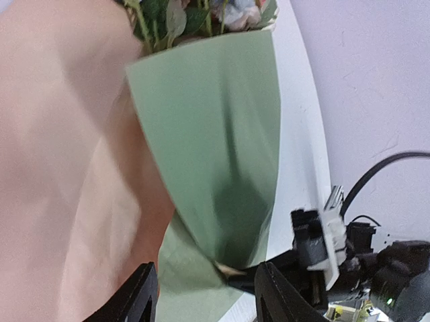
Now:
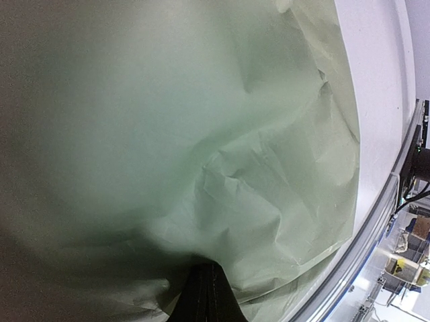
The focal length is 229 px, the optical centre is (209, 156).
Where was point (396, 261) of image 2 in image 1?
[334, 309]
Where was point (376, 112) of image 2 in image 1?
[281, 216]
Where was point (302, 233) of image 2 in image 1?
hidden
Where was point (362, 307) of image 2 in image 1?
out of view
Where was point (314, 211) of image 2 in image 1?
hidden
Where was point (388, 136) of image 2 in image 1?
hidden
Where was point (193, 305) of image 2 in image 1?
on the gripper
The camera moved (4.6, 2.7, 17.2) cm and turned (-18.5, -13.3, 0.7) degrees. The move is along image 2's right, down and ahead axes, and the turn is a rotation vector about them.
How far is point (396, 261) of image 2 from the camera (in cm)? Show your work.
In image 1: (334, 309)
Lens distortion: too large to triangulate
Estimated depth ≈ 52.3 cm
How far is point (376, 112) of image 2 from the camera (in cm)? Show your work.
In image 1: (281, 216)
Lens distortion: too large to triangulate
Estimated depth ≈ 18.6 cm
